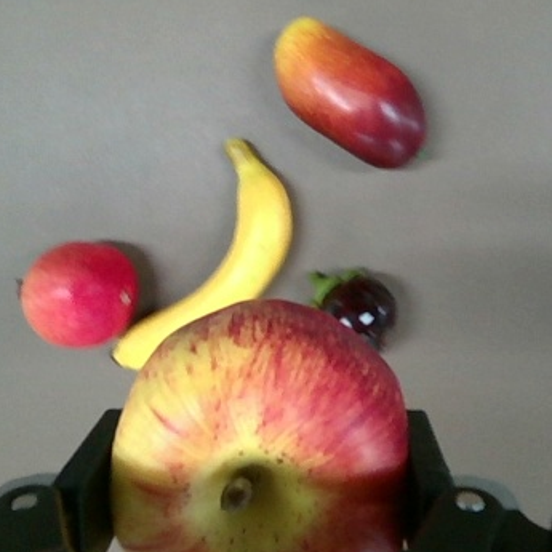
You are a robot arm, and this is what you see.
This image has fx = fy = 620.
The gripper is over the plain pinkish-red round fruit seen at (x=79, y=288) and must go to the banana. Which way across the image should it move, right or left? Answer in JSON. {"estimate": "right"}
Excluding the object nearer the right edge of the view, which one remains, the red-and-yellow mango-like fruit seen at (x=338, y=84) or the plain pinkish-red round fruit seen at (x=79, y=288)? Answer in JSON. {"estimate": "the plain pinkish-red round fruit"}
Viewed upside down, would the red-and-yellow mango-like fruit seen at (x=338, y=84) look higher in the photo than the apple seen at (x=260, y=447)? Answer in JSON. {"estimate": "no"}
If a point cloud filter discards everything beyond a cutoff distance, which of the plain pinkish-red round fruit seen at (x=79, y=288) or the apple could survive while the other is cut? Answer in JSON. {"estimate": "the apple"}
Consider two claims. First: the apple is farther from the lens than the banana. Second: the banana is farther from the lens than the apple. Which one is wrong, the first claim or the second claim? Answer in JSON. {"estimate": "the first claim"}
